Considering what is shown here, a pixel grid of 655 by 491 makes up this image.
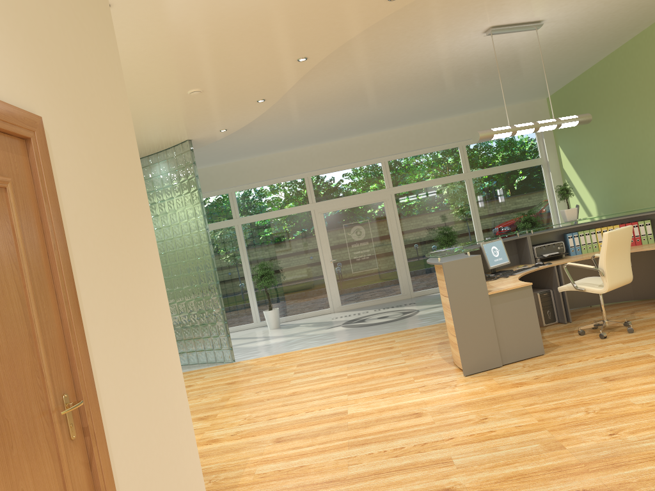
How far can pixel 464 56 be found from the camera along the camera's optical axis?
7383 mm

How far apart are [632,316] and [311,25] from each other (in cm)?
466

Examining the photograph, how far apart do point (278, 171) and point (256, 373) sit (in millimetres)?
5564

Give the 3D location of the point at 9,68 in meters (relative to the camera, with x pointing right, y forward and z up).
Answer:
(-1.10, 1.96, 0.61)

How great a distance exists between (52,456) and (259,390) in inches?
181

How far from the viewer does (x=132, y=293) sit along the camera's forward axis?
8.65ft

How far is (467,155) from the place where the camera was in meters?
11.8

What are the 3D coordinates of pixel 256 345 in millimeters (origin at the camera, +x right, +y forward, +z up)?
(-1189, 9546, -1685)

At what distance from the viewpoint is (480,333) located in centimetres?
529

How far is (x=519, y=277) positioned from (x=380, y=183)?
6.09 meters

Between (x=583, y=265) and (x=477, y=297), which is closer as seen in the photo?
(x=477, y=297)

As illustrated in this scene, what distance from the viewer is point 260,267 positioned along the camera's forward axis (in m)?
11.3

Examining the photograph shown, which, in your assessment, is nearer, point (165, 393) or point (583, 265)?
point (165, 393)

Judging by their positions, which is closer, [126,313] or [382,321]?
[126,313]

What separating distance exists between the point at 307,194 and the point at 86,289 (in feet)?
32.2

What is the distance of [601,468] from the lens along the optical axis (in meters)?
3.02

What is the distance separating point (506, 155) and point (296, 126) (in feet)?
15.7

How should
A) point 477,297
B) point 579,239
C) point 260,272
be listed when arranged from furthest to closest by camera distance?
point 260,272
point 579,239
point 477,297

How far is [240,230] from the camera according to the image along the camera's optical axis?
39.2ft

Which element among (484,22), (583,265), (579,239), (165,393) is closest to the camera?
(165,393)

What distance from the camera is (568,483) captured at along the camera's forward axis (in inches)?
116

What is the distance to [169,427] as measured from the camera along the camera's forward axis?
2.77 m

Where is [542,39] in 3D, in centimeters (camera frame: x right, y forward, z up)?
(278, 733, 266)
